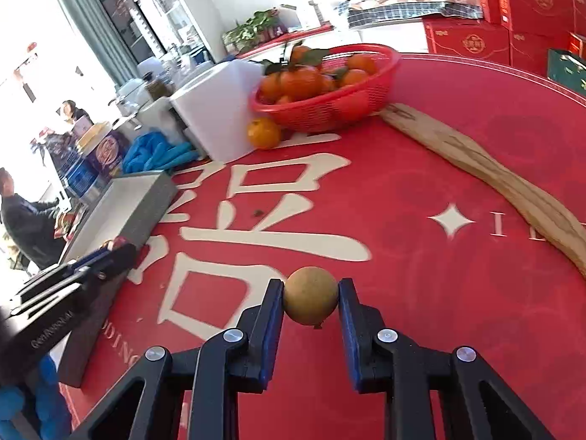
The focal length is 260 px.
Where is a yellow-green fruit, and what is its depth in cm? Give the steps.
Location: (312, 293)
Edge pixels: (310, 266), (310, 325)
Apparent span = 325 - 266 = 59 px
Real span ≈ 2.6 cm
Depth = focal length · real span / apparent span = 260 · 2.6 / 59 = 11.5 cm
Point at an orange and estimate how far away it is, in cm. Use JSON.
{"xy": [262, 131], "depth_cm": 24.7}
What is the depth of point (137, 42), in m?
1.60
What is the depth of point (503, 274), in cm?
11.1
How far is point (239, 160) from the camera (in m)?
0.28
